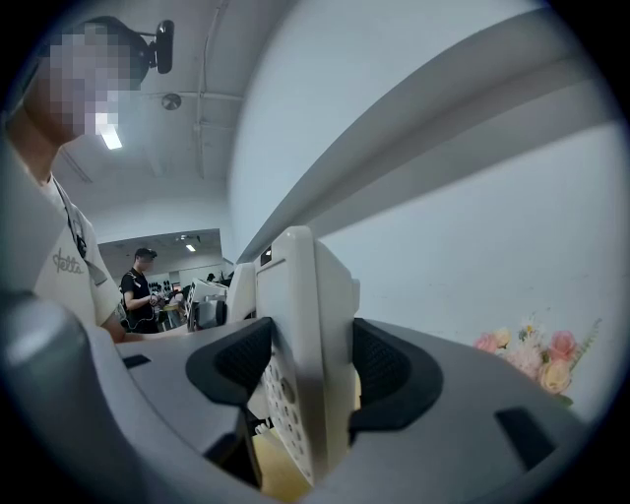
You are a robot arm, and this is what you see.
depth reading for pixel (375, 312) = 46.1 centimetres
pixel (178, 248) z distance from camera = 460.7 centimetres
Euclidean distance pixel (372, 191) to pixel (367, 277) = 27.6 centimetres
pixel (400, 266) depth = 38.1 centimetres
pixel (372, 191) depth (from camera) = 42.3 centimetres
camera-nearest of pixel (367, 277) and pixel (278, 227) = pixel (367, 277)
